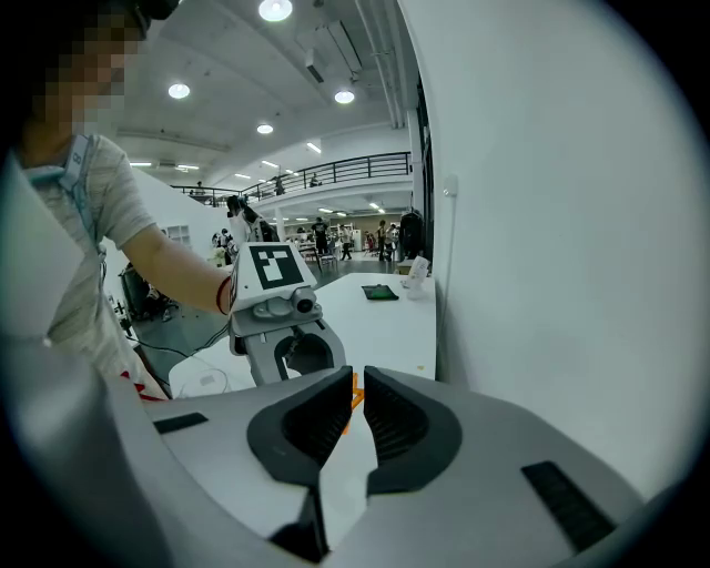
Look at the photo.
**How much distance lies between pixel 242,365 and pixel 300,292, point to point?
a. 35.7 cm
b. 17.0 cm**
a.

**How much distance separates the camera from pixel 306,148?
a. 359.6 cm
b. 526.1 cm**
b.

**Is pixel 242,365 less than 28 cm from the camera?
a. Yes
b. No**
b.

